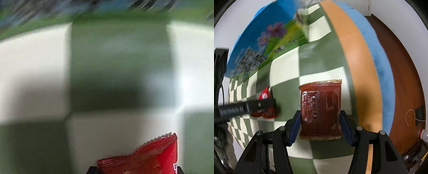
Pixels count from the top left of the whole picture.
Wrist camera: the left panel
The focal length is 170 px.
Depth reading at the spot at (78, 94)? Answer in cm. about 11.5 centimeters
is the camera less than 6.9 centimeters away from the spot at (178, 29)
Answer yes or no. no
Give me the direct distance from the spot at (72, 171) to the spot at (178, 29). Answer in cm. about 13.2 centimeters
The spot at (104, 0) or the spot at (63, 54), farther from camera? the spot at (63, 54)
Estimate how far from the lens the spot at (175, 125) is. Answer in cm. about 10.6 centimeters
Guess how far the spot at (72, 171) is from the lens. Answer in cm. about 10.8 centimeters
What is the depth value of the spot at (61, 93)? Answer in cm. about 11.6 centimeters
